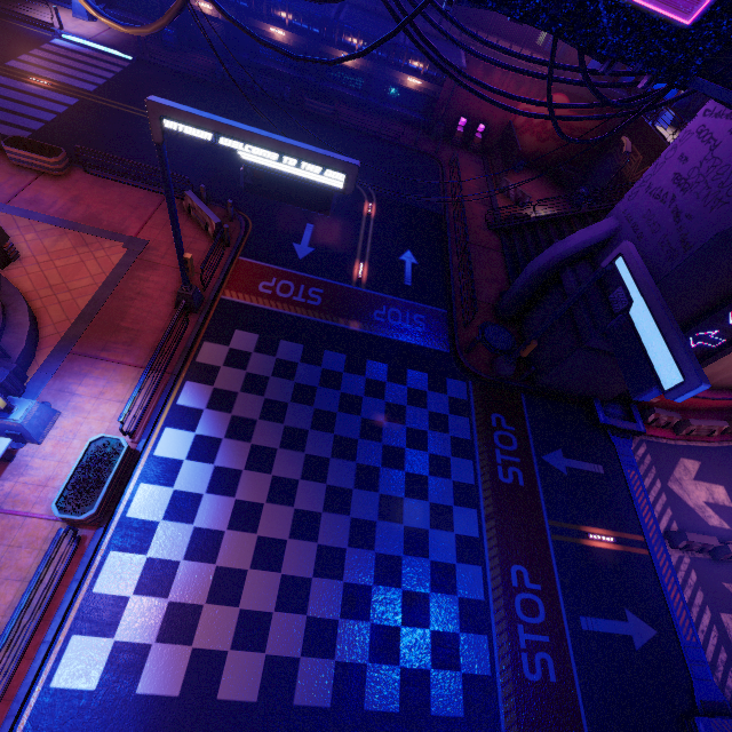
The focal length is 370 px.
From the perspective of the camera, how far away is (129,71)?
23578 mm

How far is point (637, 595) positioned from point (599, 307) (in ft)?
34.3

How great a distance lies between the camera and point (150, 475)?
36.2 feet

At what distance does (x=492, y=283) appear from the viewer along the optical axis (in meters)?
20.6

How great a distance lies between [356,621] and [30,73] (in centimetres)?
3194

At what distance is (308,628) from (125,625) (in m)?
4.54

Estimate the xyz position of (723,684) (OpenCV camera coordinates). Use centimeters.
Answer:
(1167, 1040, 1195)

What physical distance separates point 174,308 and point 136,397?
13.1ft

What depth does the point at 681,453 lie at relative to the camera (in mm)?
17281

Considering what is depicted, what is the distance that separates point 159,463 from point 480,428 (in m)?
11.8

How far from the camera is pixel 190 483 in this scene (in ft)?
36.8

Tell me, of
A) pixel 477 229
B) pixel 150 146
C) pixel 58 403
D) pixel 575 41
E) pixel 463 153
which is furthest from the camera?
pixel 463 153

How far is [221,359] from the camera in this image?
543 inches

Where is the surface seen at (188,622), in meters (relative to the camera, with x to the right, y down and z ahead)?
(-4.57, 6.59, 9.40)

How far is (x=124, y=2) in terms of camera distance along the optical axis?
84.7ft

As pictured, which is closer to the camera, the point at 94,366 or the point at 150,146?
the point at 94,366

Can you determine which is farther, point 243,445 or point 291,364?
point 291,364

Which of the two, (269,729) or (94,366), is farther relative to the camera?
(94,366)

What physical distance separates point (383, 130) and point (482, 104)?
309 inches

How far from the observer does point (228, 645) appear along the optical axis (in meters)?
9.35

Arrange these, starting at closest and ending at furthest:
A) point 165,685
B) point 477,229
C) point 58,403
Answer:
point 165,685
point 58,403
point 477,229

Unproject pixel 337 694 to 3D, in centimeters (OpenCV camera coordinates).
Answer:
(-72, 842, 937)

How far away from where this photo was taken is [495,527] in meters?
12.9
